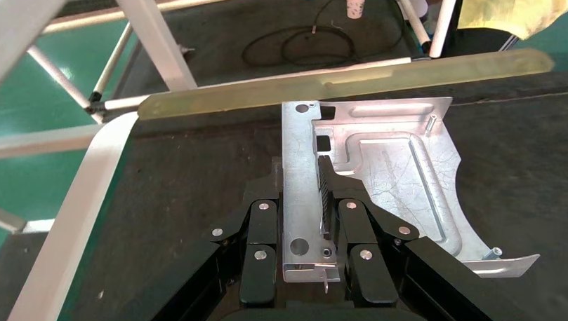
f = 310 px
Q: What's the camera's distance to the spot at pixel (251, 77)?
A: The spot at pixel (251, 77) sits about 1045 mm away.
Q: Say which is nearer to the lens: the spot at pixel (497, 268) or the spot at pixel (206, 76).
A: The spot at pixel (497, 268), it seems.
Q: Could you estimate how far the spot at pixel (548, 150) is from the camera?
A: About 259 mm.
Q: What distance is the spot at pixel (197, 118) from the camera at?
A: Approximately 340 mm.
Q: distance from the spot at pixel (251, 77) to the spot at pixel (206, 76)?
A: Straight line: 171 mm.
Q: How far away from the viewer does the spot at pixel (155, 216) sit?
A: Estimated at 275 mm.
